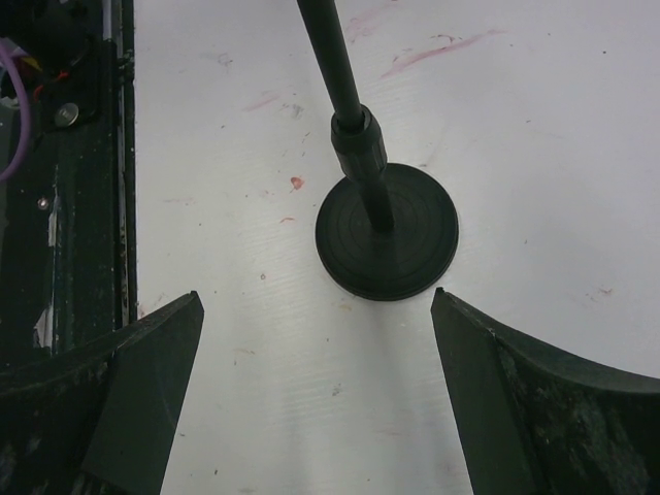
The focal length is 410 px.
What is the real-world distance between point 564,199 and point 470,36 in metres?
0.17

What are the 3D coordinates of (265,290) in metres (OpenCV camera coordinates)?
(-0.054, 0.033, 0.327)

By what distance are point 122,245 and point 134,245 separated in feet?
0.05

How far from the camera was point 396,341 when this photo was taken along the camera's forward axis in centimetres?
29.4

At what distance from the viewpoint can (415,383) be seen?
0.927 feet

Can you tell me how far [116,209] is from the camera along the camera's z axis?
390 millimetres

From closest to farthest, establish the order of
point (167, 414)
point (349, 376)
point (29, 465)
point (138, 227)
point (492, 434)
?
point (29, 465), point (492, 434), point (167, 414), point (349, 376), point (138, 227)

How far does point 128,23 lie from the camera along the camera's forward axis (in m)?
0.47

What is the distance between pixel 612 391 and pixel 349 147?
0.493 ft

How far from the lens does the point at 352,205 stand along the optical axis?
1.049 ft

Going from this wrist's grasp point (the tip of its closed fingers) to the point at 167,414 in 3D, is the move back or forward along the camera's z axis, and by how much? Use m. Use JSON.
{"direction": "back", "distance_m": 0.031}

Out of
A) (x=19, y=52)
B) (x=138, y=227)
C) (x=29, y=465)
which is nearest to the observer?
(x=29, y=465)

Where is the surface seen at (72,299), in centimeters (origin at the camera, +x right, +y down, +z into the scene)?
(-23.7, 4.5, 36.6)

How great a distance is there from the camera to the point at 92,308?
358mm

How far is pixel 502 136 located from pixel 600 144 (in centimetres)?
7.1

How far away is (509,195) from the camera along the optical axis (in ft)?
1.01

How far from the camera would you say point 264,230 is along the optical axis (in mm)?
343

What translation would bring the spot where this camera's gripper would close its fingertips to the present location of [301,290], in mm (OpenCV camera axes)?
(-19, 12, 172)

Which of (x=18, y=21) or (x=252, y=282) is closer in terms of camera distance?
(x=252, y=282)

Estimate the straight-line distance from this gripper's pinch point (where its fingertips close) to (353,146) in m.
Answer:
0.08

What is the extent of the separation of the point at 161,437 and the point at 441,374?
210mm

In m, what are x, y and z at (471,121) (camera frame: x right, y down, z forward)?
(0.115, -0.106, 0.332)

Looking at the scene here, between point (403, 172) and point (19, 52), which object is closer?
point (403, 172)

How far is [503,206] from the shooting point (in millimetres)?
306

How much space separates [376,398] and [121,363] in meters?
0.22

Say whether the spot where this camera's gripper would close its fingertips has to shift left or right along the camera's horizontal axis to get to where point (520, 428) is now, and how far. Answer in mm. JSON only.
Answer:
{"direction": "right", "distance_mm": 44}

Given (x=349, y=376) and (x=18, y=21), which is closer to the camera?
(x=349, y=376)
